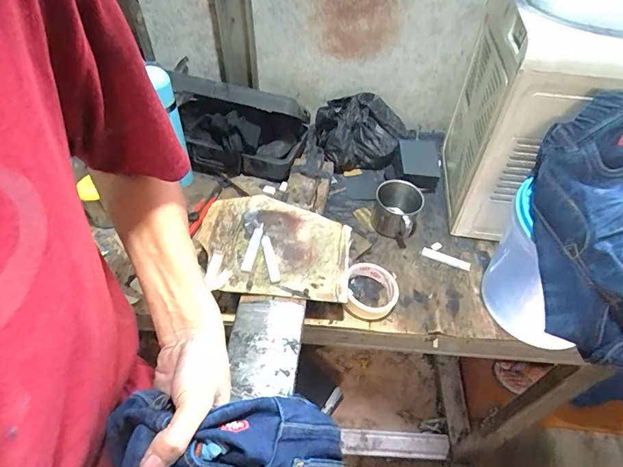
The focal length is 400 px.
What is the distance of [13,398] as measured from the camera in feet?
0.738

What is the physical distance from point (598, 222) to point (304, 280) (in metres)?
0.375

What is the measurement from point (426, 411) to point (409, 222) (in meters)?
0.936

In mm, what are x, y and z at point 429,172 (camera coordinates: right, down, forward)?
(235, -122, 796)

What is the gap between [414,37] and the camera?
85.7 cm

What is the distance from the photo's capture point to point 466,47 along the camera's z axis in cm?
77.3

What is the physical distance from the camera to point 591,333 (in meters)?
0.433

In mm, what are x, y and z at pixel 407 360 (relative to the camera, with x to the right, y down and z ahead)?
(340, 449, 1418)

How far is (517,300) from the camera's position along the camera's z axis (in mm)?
634

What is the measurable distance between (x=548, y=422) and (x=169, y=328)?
1360mm

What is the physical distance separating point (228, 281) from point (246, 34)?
0.606 metres

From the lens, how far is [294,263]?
0.621 metres

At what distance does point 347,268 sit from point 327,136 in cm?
33.6

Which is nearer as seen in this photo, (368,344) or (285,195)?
(368,344)

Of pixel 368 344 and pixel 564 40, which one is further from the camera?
pixel 368 344

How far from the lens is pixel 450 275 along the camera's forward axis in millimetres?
688

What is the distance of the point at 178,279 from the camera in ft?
1.275

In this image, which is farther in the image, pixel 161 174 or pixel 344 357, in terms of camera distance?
pixel 344 357

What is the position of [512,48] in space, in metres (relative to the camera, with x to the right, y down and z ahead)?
(0.277, -0.255, 0.553)

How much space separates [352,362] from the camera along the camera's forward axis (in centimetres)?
141.6

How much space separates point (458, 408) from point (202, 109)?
1.236 meters

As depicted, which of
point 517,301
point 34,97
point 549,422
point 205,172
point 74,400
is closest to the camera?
point 34,97

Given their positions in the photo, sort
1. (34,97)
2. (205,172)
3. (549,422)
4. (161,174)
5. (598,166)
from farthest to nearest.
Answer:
(549,422) > (205,172) > (598,166) > (161,174) > (34,97)
